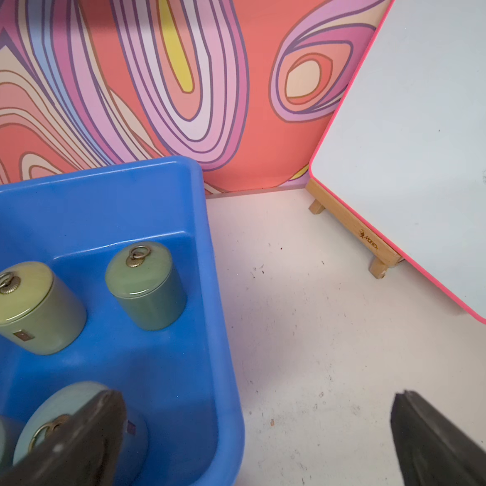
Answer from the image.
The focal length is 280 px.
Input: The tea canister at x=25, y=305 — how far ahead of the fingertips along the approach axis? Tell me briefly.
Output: About 18.8cm along the axis.
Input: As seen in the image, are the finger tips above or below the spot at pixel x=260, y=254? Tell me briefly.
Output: In the image, the finger tips are below the spot at pixel x=260, y=254.
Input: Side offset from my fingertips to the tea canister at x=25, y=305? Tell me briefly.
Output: 26.8cm left, more or less.
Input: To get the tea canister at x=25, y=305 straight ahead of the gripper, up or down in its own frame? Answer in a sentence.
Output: It's down.
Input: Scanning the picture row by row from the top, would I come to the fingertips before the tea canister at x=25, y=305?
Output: No.
